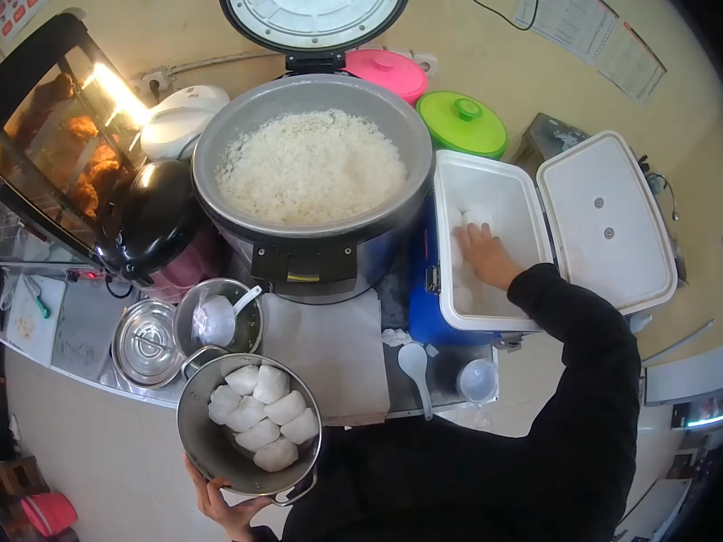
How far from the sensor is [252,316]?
55.5 centimetres

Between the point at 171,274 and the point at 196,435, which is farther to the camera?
the point at 171,274

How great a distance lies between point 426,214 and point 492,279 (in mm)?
168

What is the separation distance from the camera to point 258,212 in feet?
1.39

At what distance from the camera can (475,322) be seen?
361mm

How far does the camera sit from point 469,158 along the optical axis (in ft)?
1.52

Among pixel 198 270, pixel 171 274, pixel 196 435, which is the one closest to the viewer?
pixel 196 435

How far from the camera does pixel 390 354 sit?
57.3 cm

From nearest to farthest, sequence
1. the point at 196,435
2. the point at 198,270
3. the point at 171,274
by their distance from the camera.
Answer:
the point at 196,435, the point at 171,274, the point at 198,270

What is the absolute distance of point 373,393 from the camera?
53.0 centimetres

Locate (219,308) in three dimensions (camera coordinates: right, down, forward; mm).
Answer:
(-274, 75, 490)

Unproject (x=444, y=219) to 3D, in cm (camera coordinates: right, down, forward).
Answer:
(13.0, -7.9, 41.5)

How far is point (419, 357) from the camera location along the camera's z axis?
56.7 centimetres

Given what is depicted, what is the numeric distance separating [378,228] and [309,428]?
360mm

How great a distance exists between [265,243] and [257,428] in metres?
0.34

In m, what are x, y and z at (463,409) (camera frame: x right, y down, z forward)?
(0.229, 0.299, 0.530)

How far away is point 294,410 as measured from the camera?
439 millimetres

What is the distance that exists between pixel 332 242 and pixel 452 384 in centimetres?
44.3

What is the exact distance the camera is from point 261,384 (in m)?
0.44

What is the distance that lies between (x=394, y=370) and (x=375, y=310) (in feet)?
0.45

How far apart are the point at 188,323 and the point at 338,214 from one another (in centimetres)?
36.4

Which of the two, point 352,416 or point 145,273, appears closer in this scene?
point 145,273
